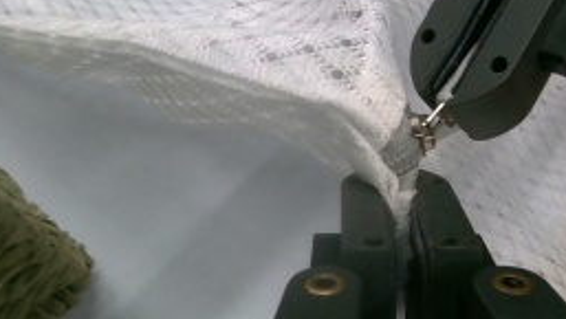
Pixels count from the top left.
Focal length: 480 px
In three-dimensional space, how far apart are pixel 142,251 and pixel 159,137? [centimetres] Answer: 3.8 cm
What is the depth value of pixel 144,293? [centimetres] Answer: 13.4 cm
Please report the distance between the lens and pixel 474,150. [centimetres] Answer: 16.2 cm
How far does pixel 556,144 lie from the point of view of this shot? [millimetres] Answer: 164 mm
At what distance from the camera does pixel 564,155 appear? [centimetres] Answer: 16.2 cm
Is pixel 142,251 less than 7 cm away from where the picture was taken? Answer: no
